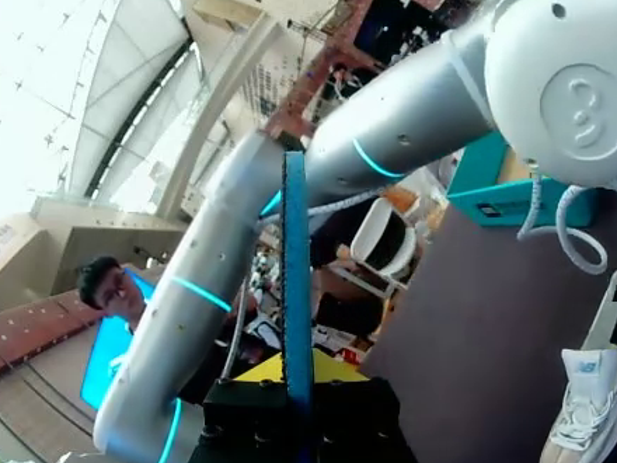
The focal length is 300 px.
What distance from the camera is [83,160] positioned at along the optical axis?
536.6cm

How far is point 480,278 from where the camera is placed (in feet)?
2.001

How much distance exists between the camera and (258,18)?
5.674 meters

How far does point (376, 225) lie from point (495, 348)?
4.465 ft

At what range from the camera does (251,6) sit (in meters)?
5.564

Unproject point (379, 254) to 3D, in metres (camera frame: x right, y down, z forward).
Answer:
(0.462, 0.149, 1.886)

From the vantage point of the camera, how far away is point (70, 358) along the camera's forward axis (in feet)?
7.309

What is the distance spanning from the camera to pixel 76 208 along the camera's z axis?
16.890 ft

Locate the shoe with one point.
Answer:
(584,417)

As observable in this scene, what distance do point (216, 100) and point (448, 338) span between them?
737.0 centimetres

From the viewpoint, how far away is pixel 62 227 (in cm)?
451.1

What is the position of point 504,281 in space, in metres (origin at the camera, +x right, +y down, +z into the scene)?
(0.420, 0.102, 0.527)

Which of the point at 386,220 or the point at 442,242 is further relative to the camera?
the point at 386,220

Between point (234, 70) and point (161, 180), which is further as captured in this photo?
point (161, 180)

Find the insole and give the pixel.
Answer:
(295, 305)

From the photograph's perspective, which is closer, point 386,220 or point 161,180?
point 386,220

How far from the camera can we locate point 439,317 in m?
0.680

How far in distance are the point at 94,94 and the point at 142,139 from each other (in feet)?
6.523

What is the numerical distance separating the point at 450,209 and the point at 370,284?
170.0 centimetres
